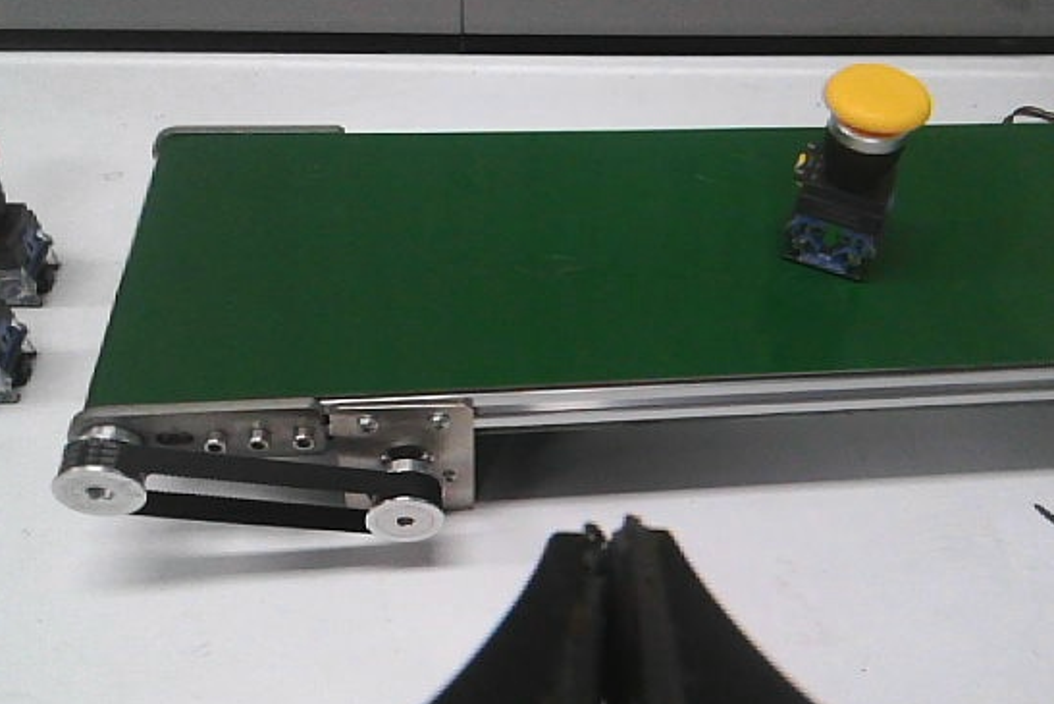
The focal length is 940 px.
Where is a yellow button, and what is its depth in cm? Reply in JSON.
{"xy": [873, 99], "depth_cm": 33.8}
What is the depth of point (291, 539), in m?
0.367
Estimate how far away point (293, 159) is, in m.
0.405
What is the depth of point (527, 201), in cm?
39.9
